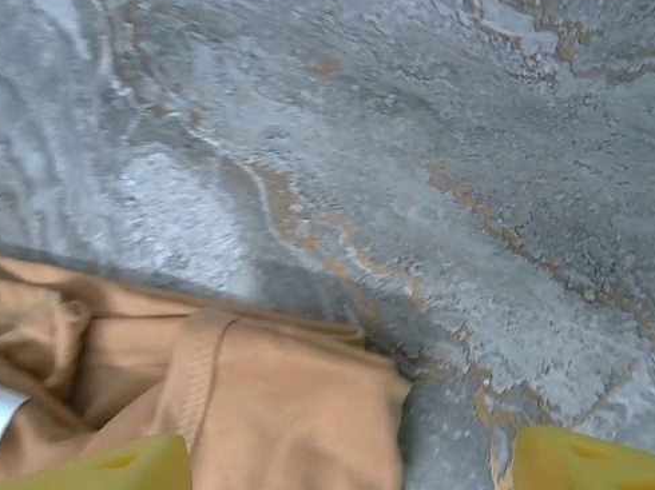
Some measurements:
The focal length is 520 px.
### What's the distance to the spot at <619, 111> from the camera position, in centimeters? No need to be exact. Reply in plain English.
The spot at <619, 111> is at a depth of 13 centimeters.

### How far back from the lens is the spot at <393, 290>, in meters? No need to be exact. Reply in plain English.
Looking through the camera, the spot at <393, 290> is about 0.15 meters away.

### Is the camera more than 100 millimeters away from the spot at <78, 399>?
yep

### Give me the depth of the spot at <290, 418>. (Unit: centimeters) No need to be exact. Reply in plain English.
The spot at <290, 418> sits 15 centimeters from the camera.

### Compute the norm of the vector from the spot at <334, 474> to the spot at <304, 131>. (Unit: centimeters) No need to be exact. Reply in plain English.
The Euclidean distance from the spot at <334, 474> to the spot at <304, 131> measures 10 centimeters.

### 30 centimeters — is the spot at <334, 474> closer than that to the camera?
yep

